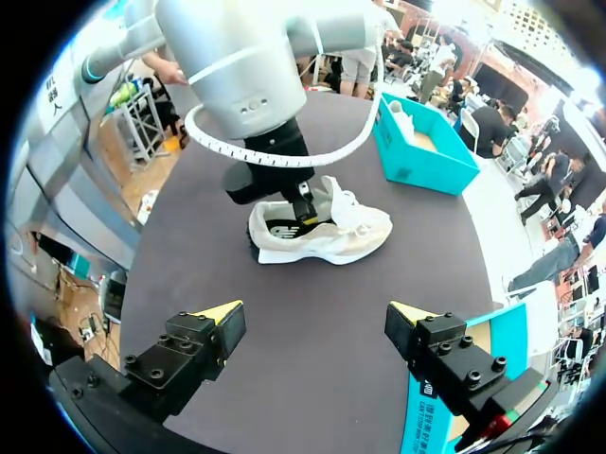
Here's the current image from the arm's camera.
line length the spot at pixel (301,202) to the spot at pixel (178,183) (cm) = 43.0
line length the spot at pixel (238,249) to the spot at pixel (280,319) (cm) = 16.4
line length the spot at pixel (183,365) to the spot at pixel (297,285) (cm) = 33.0
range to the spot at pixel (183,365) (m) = 0.044
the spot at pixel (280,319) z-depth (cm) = 33.4
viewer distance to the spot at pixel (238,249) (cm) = 38.6
